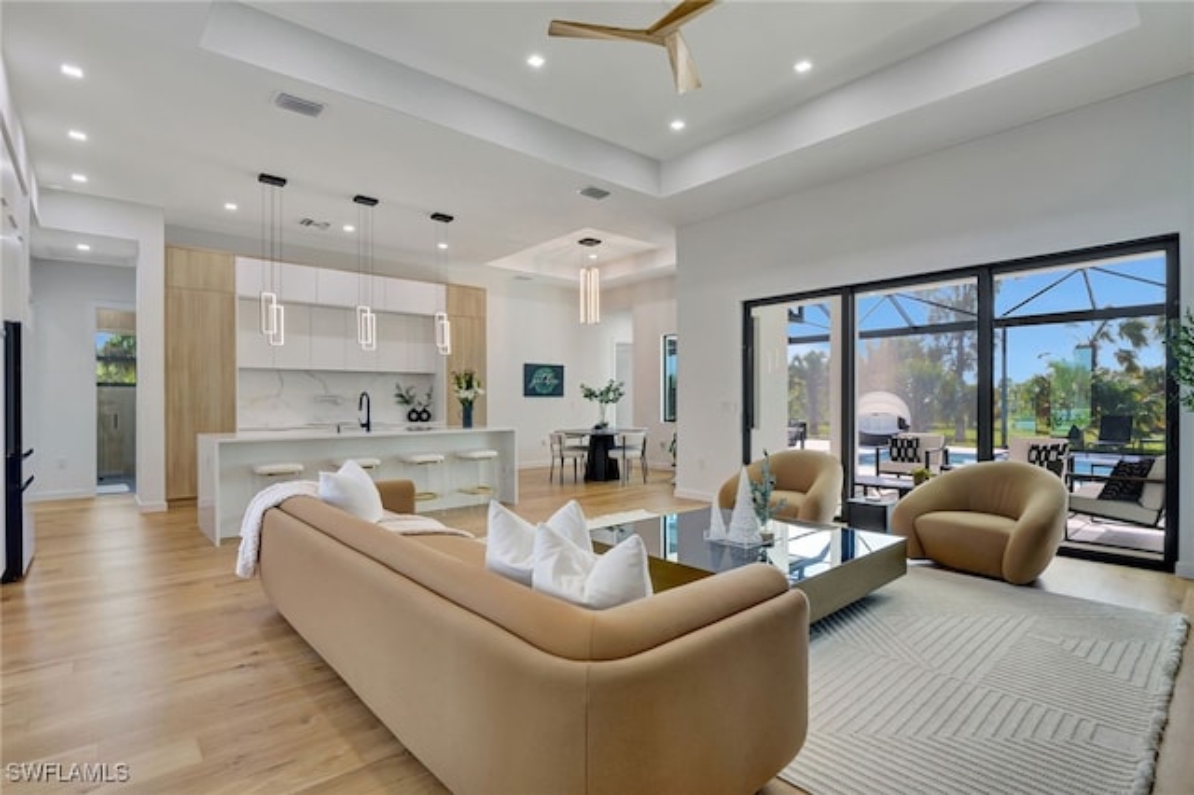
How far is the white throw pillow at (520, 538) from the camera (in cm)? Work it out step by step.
Edges: (485, 542), (591, 542)
Actual span ≈ 34.3 cm
Span in the image = 591 - 485 = 106 px
Focal length ≈ 590 px
Depth = focal length · actual span / span in the image = 590 · 34.3 / 106 = 190.9 cm
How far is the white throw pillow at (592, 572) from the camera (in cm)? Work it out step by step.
Edges: (533, 563), (650, 575)
Actual span ≈ 32.5 cm
Span in the image = √((650 - 533)² + (575 - 563)²) = 118 px
Depth = focal length · actual span / span in the image = 590 · 32.5 / 118 = 162.5 cm
